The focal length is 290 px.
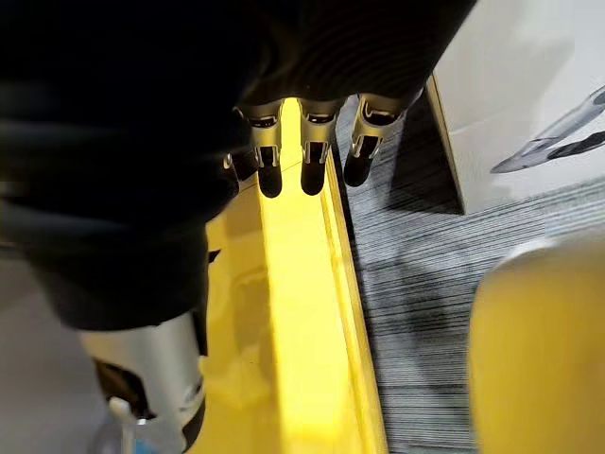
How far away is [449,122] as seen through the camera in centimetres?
23.9

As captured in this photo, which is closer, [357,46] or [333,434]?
[357,46]

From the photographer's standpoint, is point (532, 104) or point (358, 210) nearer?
point (532, 104)

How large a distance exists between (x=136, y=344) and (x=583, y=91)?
0.339 m

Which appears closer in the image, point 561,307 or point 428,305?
point 561,307

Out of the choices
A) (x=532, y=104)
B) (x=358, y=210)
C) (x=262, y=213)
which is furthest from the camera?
(x=358, y=210)

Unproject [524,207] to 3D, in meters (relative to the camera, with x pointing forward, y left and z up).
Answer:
(0.476, -0.387, 0.052)

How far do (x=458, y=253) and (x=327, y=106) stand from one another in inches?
20.26

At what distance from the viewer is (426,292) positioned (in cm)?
54.5

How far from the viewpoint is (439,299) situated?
533 millimetres

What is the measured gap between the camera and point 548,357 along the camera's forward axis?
106 millimetres

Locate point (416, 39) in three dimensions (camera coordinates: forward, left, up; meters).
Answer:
(0.064, -0.028, 0.045)

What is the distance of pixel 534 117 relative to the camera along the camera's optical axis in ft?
0.815

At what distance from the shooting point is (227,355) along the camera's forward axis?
20.16 inches

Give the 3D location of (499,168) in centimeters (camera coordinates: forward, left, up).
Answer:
(34.3, -24.9, 8.4)

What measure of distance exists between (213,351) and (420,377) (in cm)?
39.0

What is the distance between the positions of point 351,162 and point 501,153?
0.835ft

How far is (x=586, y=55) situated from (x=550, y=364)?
0.212 meters

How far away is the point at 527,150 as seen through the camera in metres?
0.306

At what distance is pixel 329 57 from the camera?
66 mm

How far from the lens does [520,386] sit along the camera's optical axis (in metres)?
0.112

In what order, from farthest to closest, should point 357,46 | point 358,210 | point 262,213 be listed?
point 358,210, point 262,213, point 357,46
